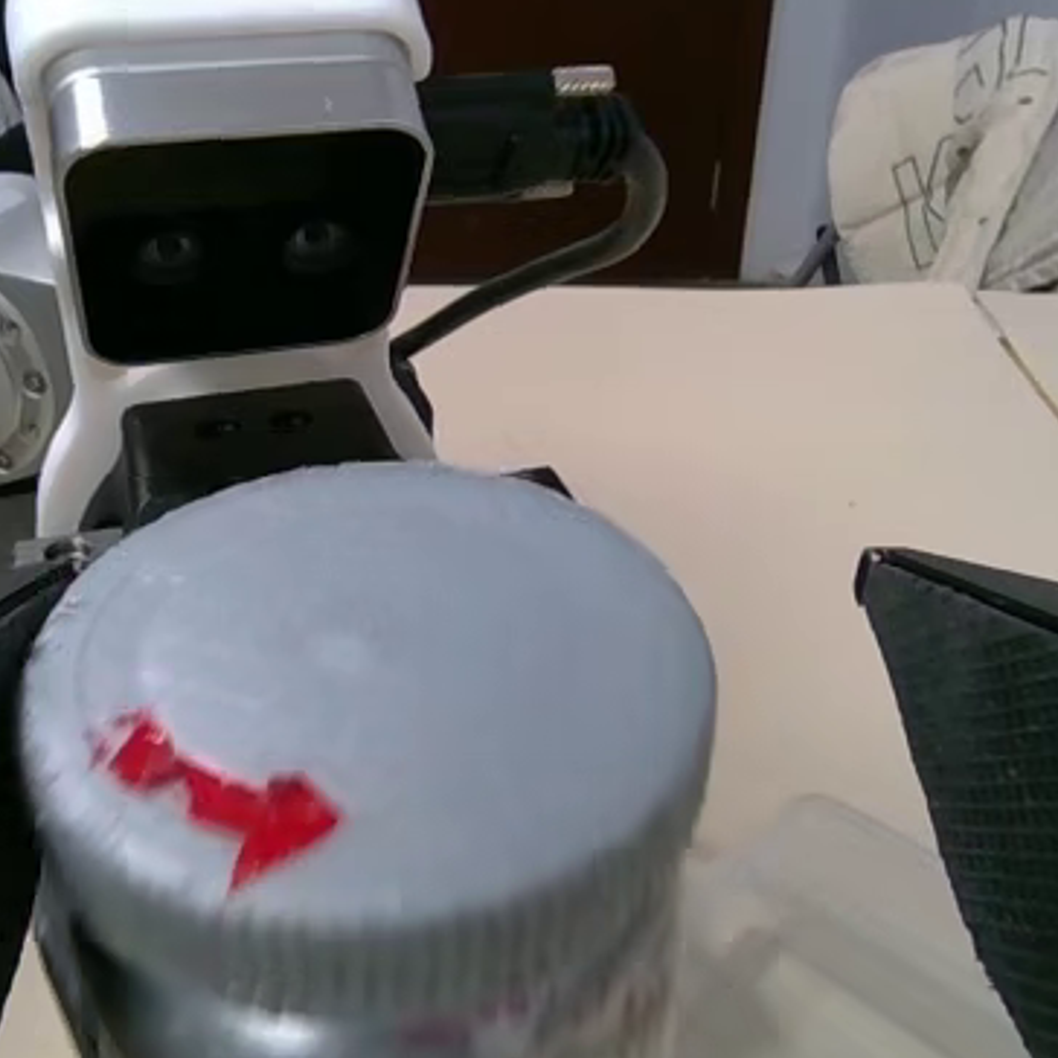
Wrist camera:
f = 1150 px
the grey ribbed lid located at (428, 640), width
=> 0.044 metres
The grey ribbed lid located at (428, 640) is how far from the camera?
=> 0.077 metres
